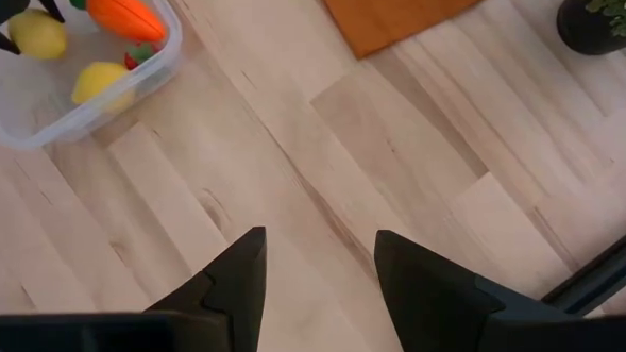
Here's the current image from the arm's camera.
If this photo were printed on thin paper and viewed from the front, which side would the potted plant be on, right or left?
right

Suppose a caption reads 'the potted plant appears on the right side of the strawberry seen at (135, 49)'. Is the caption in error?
no

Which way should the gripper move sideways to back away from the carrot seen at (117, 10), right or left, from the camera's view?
right

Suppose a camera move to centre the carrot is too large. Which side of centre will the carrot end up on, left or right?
right

